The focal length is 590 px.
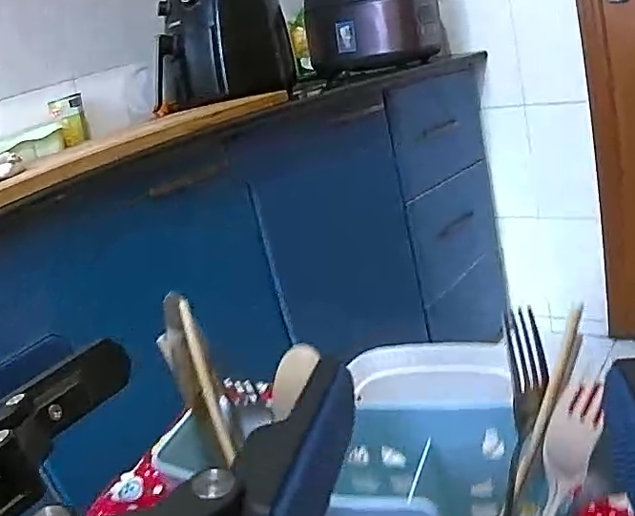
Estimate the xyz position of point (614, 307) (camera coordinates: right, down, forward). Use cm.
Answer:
(75.4, 13.7, 136.1)

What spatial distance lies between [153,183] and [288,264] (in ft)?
0.941

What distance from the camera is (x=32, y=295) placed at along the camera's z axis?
0.642 m

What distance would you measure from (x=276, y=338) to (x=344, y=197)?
0.283 metres

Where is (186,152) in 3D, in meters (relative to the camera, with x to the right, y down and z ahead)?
(-0.187, -0.142, 0.793)

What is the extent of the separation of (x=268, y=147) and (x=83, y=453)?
526 millimetres

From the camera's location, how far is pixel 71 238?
2.222 feet

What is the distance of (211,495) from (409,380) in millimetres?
350

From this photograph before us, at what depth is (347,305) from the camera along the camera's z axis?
1.078 m

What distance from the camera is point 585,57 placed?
1.162 metres

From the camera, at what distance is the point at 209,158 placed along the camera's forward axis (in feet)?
2.705

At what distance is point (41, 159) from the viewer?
86.3 centimetres

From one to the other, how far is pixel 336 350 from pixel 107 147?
0.556 metres

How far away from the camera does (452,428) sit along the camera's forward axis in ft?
0.851

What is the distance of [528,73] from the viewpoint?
1.299 meters

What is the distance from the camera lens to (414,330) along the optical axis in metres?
1.241

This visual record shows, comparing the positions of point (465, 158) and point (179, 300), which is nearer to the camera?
point (179, 300)

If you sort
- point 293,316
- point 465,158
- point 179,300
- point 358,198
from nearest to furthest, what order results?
point 179,300, point 293,316, point 358,198, point 465,158

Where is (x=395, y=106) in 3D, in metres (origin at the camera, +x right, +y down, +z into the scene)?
(0.150, -0.304, 1.144)

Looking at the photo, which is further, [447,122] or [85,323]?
[447,122]

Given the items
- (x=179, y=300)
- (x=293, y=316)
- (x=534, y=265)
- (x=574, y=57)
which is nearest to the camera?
(x=179, y=300)

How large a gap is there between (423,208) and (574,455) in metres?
1.065

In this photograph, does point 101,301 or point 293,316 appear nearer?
point 101,301
